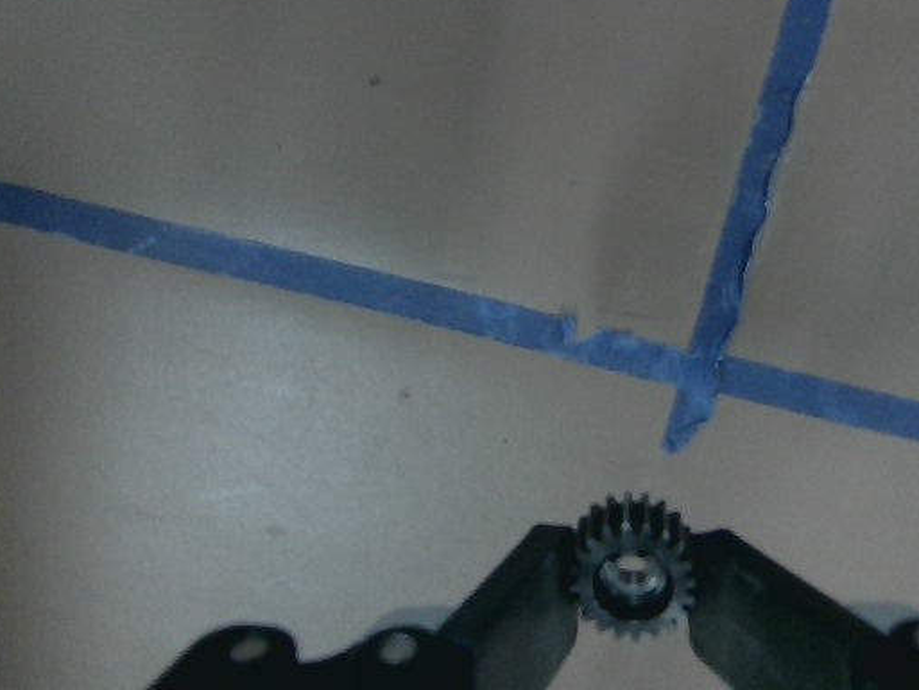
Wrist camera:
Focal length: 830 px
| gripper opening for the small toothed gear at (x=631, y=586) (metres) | 0.019 |
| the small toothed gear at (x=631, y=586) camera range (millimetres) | 144 |
